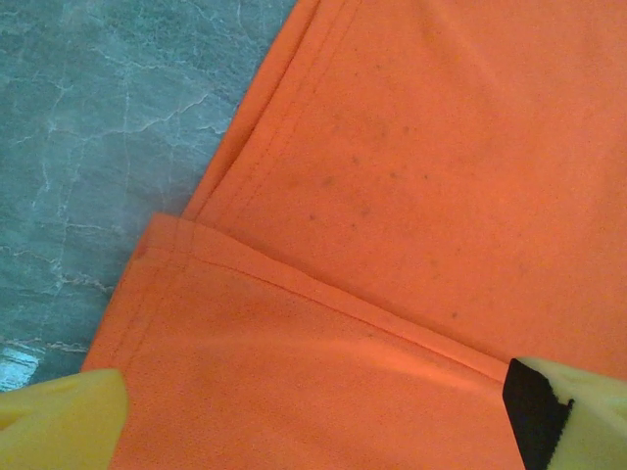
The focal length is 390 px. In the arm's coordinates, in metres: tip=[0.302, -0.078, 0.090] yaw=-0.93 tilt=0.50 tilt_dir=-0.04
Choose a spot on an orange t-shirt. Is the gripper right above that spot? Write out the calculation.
Orange t-shirt: pixel (411, 147)
Where the gripper would land: (257, 304)
Offset right in the image: about 0.076 m
Offset up in the image: about 0.070 m
Image right, in the arm's axes = (cos(yaw), sin(yaw)) = (cos(-0.93), sin(-0.93)) = (0.598, -0.802)
Image up, in the arm's axes = (-sin(yaw), cos(yaw)) = (0.802, 0.598)
Move = offset right * image right + offset up * image up = 0.076 * (0.598, -0.802) + 0.070 * (0.802, 0.598) = (0.102, -0.019) m
Goal = tip + move = (0.302, -0.078) + (0.102, -0.019) = (0.404, -0.097) m
Length of the move = sqrt(0.102^2 + (-0.019)^2) = 0.104 m
Lined up (within 0.02 m)? 0.104 >= 0.02, so no
